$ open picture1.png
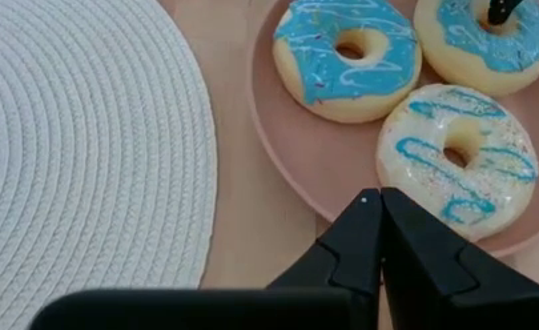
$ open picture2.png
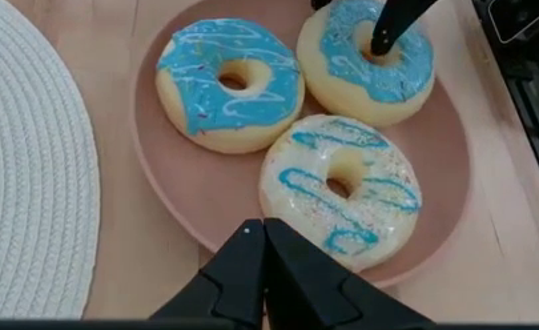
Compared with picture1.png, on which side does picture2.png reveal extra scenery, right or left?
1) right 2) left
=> 1)
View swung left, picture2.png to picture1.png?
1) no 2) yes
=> 2)
